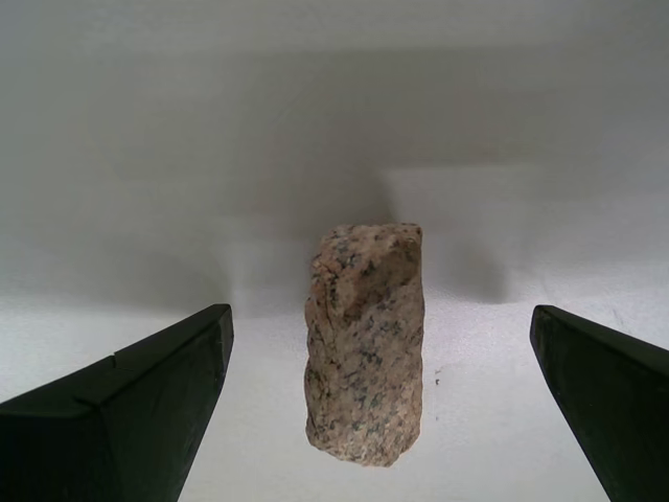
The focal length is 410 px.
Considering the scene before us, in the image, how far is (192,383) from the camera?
0.278ft

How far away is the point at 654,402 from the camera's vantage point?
0.226 feet

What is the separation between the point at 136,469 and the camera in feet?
0.220

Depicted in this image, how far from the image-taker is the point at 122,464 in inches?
2.49

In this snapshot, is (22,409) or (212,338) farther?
(212,338)

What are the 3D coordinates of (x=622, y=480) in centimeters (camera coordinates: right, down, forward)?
(5.3, 4.3, 7.6)

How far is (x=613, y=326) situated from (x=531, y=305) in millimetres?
28

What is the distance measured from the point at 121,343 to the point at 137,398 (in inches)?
2.33

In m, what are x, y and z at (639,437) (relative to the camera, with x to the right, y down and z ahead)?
(0.053, 0.033, 0.072)

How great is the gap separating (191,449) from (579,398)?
0.083 m

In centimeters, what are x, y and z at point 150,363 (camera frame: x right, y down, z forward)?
(-3.4, 1.9, 7.1)

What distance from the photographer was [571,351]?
0.293 feet

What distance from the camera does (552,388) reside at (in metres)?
0.097

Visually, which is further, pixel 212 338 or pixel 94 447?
pixel 212 338

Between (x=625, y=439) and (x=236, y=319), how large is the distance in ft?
0.305

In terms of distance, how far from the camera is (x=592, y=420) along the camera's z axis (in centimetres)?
8.4

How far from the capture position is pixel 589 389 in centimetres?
8.4

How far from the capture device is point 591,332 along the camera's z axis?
0.086 m

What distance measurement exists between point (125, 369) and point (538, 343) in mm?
93
